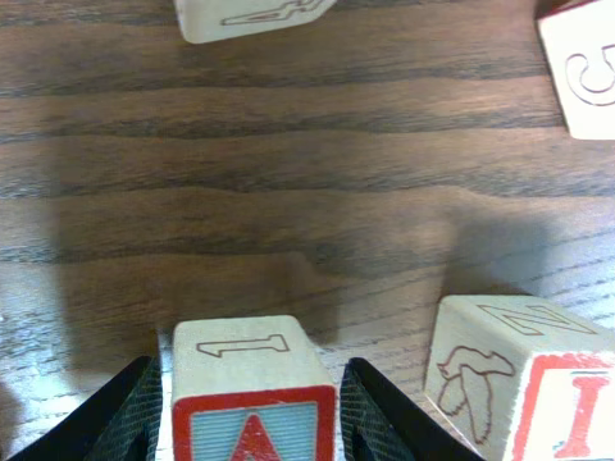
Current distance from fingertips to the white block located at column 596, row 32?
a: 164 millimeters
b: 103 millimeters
b
